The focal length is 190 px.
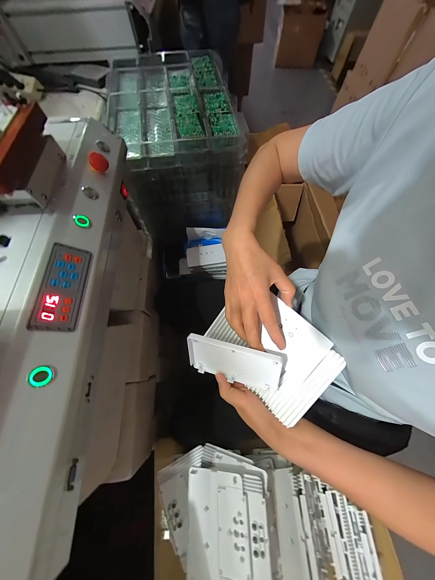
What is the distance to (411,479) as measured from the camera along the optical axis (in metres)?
0.235

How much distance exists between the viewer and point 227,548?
37.4 centimetres

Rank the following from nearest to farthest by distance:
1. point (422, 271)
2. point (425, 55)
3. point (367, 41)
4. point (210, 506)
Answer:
point (422, 271), point (210, 506), point (425, 55), point (367, 41)

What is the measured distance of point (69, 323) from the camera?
233mm

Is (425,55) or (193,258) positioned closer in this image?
(193,258)

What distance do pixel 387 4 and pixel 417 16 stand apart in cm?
20.5

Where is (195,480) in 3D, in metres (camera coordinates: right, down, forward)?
(-0.051, 0.433, 0.430)

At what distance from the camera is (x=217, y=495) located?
407 millimetres

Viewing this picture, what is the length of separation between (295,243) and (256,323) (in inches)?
40.20

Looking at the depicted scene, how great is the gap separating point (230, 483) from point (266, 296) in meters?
0.438

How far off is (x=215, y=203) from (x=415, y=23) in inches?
58.48

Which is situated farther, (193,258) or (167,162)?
(193,258)

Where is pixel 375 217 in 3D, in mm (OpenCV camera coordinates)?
(174, -80, 209)

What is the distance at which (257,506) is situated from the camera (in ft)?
1.268

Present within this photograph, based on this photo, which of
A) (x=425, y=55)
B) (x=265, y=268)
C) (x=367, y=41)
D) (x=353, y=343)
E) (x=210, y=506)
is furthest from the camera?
(x=367, y=41)

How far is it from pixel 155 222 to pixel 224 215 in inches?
9.79

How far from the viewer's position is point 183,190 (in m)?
0.576

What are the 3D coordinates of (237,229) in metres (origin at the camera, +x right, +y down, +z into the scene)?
(0.030, -0.089, 0.277)

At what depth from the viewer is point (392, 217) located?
19.1cm

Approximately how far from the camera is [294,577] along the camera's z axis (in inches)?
14.96

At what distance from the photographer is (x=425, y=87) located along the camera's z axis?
17.2 cm

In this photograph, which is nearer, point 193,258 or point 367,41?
point 193,258

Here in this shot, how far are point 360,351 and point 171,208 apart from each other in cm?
61.5
